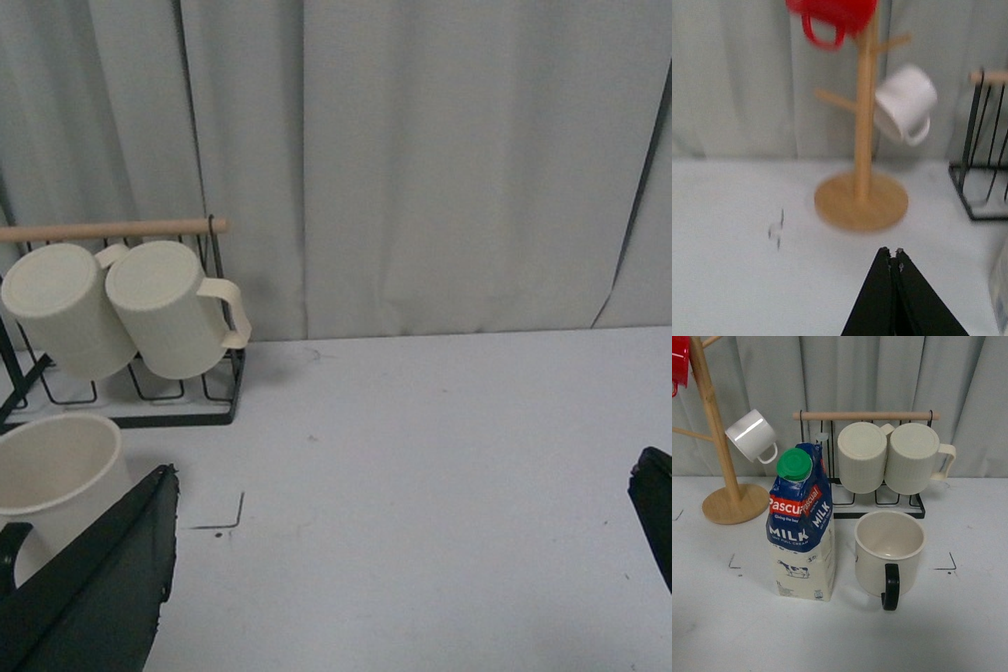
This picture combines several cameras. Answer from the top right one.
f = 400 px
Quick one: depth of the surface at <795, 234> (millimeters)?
Around 485 mm.
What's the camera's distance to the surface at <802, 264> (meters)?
0.444 m from the camera.
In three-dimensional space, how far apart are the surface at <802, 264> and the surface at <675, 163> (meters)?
I'd say 0.303 m.
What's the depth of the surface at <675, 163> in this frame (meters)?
It's 0.625 m away.
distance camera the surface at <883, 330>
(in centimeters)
It's about 7.1 cm away.
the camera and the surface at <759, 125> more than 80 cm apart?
no
